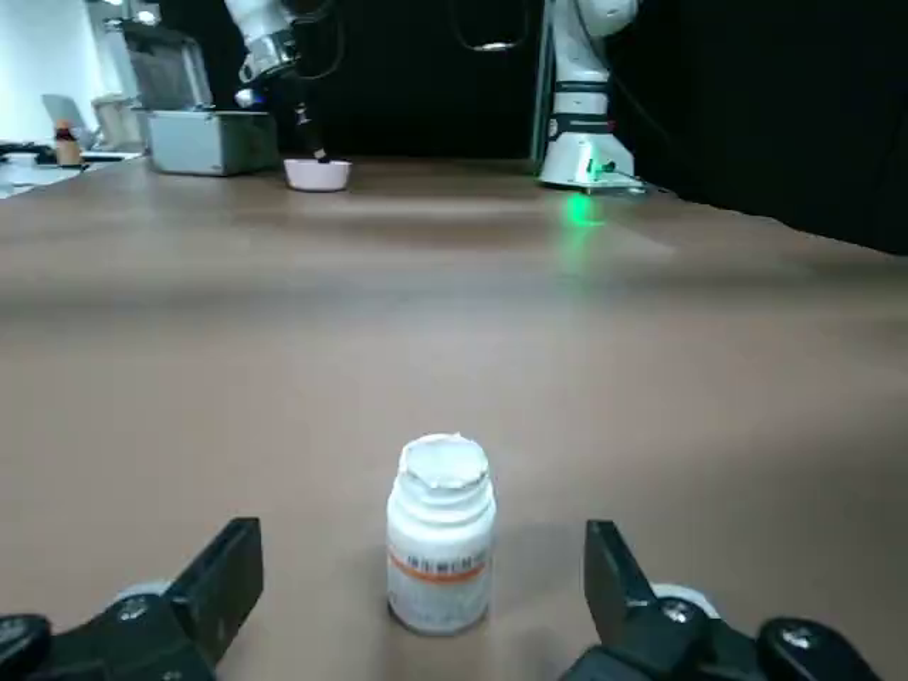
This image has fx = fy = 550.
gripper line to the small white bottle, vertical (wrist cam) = 1 centimetre down
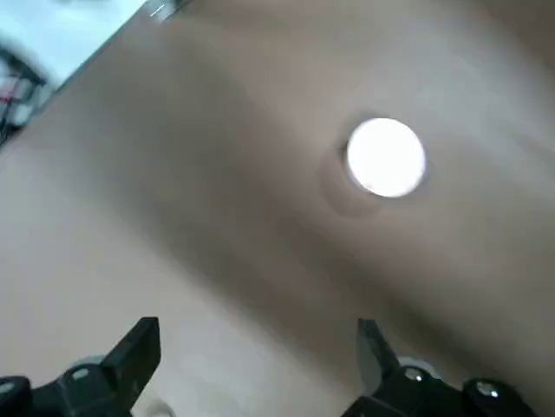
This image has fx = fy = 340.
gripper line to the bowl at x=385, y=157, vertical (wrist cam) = 9 centimetres up
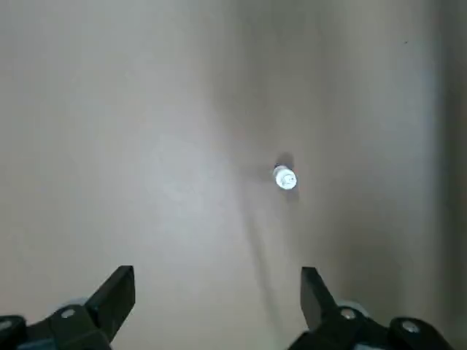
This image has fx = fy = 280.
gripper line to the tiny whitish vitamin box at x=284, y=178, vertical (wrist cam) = 1 centimetre up
